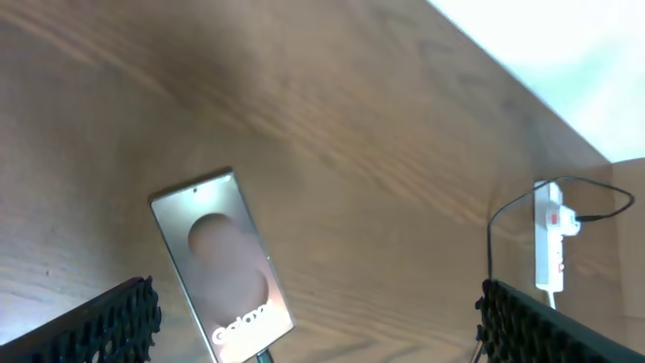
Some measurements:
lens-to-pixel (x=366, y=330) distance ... 37.5 cm.
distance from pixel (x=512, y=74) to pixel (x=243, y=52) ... 58.9 cm.
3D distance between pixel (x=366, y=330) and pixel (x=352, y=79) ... 30.7 cm.
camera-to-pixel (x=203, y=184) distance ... 29.1 cm.
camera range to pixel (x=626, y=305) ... 82.5 cm.
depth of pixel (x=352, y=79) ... 42.4 cm.
